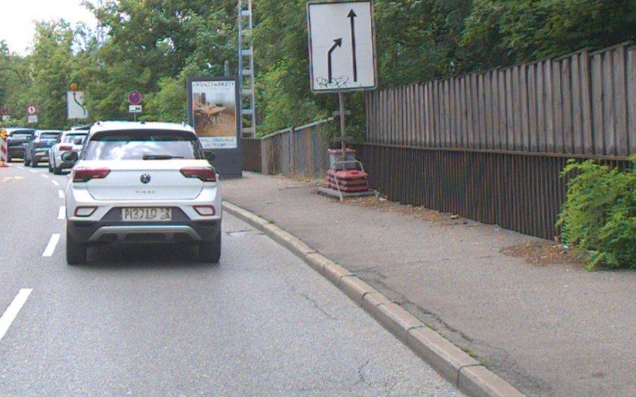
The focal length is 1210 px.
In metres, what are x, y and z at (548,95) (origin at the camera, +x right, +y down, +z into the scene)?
(2.62, -1.13, 14.07)

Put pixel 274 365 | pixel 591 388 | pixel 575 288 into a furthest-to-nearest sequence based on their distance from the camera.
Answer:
1. pixel 575 288
2. pixel 274 365
3. pixel 591 388

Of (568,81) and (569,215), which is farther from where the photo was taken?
(568,81)

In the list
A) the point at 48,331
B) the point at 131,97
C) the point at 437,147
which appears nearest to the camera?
the point at 48,331

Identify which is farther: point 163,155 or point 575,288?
point 163,155

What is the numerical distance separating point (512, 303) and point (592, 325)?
3.62 feet

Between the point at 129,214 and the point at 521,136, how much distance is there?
5.13 meters

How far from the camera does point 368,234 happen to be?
15553mm

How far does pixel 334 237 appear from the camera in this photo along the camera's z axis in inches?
599

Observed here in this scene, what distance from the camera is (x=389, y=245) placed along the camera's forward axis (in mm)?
13966

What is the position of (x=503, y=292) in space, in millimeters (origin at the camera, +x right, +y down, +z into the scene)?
(1484, 712, 9980)

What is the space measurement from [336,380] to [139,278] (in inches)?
194

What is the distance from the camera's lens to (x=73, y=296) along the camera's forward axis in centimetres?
1098

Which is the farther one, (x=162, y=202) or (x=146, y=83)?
(x=146, y=83)

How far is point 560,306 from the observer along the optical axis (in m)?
9.07

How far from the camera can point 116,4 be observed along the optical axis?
63.5 metres

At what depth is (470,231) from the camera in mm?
15080

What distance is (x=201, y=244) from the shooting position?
13412mm

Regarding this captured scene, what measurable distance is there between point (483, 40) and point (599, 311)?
508 inches

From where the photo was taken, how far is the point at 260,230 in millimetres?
18035

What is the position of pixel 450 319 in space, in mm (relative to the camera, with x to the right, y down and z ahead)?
(942, 822, 8867)

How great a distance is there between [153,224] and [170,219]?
0.17m

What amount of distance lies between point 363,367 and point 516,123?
25.6ft
